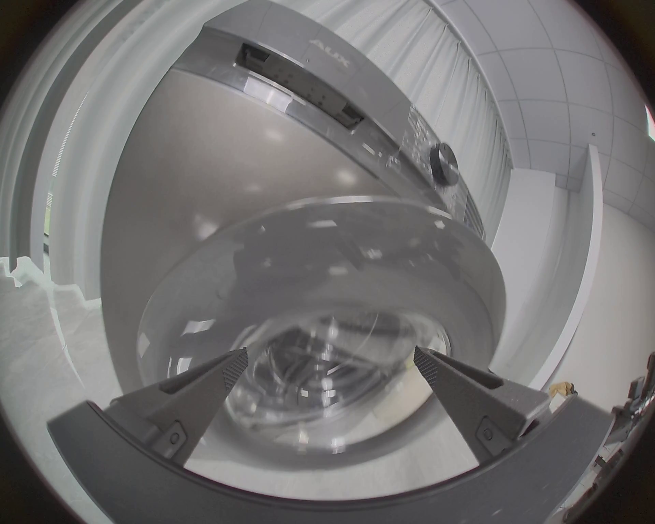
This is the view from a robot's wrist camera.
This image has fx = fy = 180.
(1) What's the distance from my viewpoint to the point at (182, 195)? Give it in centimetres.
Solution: 10.5 centimetres
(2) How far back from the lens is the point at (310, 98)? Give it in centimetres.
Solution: 11.3 centimetres
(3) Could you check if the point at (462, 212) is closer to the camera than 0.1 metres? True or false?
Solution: false
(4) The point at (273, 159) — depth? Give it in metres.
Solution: 0.123 metres
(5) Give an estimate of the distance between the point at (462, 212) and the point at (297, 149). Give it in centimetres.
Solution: 27.8 centimetres
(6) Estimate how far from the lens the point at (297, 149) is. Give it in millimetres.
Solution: 127 millimetres
